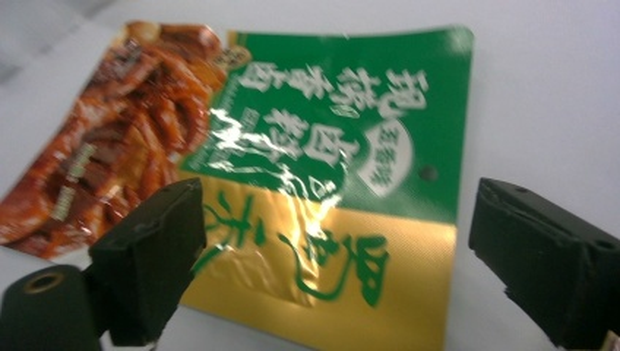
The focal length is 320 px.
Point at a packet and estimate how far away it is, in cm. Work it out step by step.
Pixel: (326, 163)
Opposite edges: (180, 169), (458, 193)
Apparent size = √((458 - 180)² + (193 - 169)²) = 279 px
Actual size ≈ 13.2 cm
Depth = focal length × actual size / apparent size = 320 × 13.2 / 279 = 15.1 cm
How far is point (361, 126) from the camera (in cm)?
15.9
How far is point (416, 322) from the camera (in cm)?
11.9
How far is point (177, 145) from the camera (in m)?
0.168
